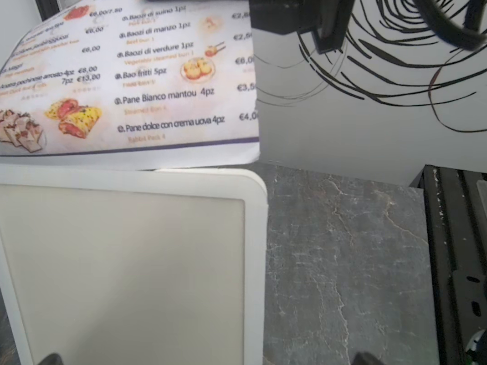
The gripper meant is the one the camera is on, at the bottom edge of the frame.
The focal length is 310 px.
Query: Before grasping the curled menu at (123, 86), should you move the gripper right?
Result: no
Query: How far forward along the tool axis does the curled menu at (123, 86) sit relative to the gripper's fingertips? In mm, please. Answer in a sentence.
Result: The remaining forward travel before the fingers are even with the curled menu at (123, 86) is 88 mm.
